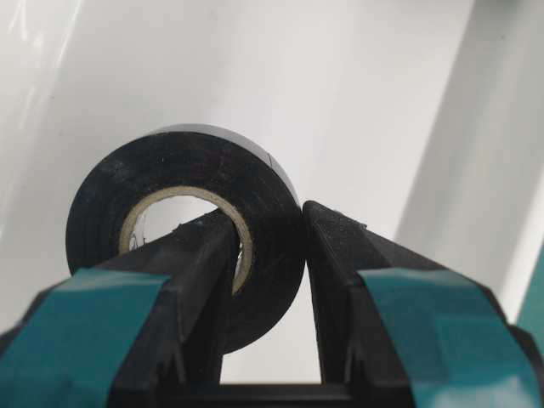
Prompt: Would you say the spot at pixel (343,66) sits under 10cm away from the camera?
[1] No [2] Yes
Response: 1

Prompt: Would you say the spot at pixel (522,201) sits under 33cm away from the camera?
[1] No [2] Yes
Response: 2

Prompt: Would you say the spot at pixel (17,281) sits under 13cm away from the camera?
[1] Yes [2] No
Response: 2

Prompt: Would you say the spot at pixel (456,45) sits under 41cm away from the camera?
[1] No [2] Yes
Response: 2

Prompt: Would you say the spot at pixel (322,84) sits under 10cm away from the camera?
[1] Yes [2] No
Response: 2

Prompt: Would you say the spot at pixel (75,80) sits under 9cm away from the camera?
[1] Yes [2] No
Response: 2

